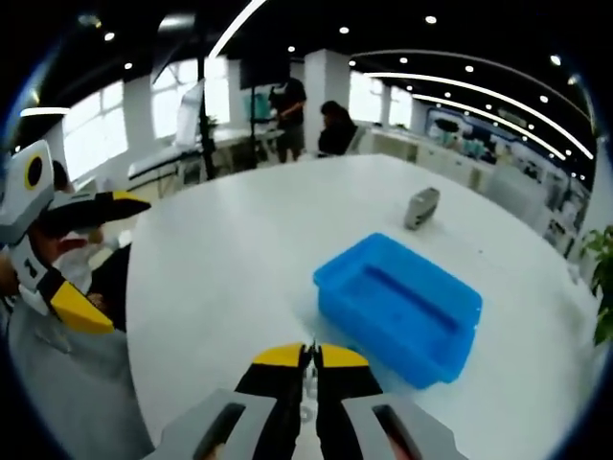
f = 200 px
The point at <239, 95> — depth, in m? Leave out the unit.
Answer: 3.043
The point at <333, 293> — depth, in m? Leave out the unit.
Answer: 0.185
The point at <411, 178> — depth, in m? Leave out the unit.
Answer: 0.676
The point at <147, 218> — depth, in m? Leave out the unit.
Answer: 0.402
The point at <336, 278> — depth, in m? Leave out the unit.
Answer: 0.231
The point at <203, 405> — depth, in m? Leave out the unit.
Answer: 0.045
